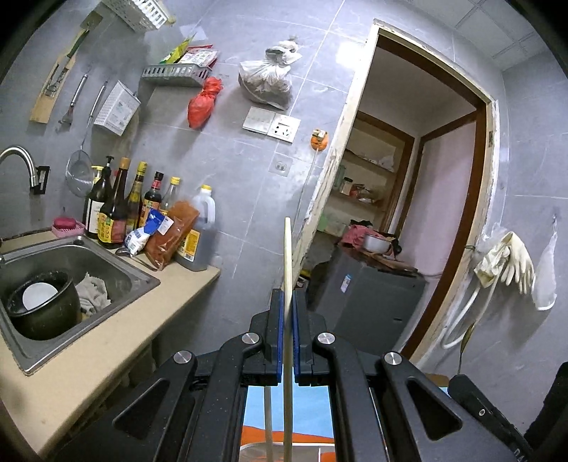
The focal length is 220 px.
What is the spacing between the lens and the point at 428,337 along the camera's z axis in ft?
2.487

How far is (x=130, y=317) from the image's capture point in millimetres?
311

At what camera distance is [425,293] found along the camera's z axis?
1.099 metres

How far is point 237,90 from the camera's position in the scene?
0.607 m

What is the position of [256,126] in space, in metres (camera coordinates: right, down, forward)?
(-0.091, -0.358, 0.621)

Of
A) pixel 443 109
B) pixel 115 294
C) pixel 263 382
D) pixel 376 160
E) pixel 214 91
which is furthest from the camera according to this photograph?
pixel 376 160

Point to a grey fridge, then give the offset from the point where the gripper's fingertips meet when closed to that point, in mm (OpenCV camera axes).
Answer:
(369, 302), offset (457, 303, 957)

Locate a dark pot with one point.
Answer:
[43, 306]

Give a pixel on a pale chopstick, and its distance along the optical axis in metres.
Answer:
(288, 256), 0.135 metres

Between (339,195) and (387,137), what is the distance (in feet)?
2.583

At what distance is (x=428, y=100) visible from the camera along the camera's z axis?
1.315 m

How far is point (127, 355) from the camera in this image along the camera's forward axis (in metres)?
0.232

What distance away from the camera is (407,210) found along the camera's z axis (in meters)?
1.693

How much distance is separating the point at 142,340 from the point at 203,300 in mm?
447

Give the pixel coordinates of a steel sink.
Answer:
(89, 263)

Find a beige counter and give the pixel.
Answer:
[107,352]

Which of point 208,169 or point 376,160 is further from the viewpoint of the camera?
point 376,160

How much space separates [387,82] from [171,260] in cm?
206.1

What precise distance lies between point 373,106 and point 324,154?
5.301 ft

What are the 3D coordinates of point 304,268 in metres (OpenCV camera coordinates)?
(0.172, 0.248, 1.914)

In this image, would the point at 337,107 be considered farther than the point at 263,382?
Yes

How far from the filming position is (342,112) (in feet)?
2.030

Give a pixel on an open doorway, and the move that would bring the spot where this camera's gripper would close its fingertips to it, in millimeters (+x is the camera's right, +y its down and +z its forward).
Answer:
(426, 199), offset (1086, -346, 1275)
